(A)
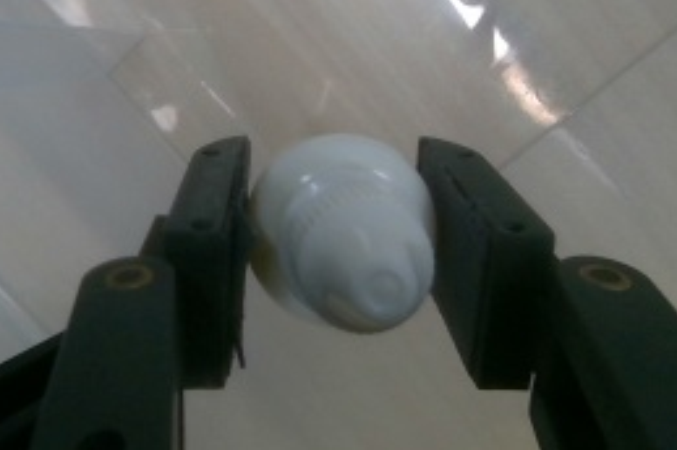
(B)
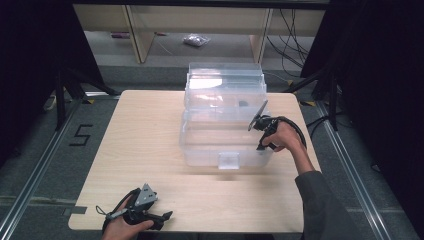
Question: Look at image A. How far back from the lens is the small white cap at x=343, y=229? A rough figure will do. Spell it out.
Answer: eight centimetres

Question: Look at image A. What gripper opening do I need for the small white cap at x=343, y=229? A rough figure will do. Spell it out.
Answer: three centimetres

